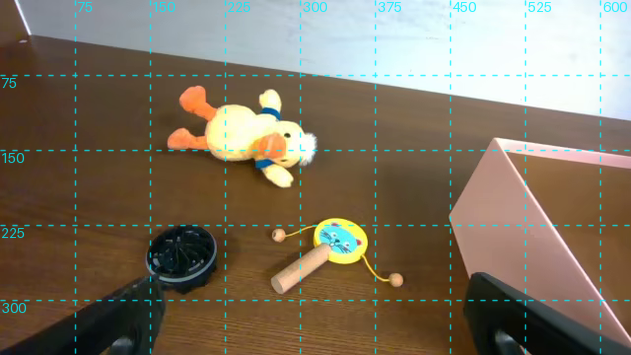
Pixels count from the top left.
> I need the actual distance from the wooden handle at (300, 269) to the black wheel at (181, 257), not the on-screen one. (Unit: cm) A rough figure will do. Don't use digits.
Nine centimetres
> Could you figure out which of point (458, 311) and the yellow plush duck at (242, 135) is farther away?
The yellow plush duck at (242, 135)
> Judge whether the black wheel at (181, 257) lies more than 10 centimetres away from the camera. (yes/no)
Yes
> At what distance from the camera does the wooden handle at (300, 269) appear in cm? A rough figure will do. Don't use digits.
Twenty-five centimetres
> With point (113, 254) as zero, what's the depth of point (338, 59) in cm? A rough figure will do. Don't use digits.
Thirty-two centimetres
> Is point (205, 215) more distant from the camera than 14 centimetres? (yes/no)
Yes
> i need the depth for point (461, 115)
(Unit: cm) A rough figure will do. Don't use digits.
Fifty-four centimetres
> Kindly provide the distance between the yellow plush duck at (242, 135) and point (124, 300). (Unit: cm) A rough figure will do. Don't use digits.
Twenty-seven centimetres
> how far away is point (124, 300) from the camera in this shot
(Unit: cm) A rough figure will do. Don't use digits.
Eight centimetres
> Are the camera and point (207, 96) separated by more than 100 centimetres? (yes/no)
No
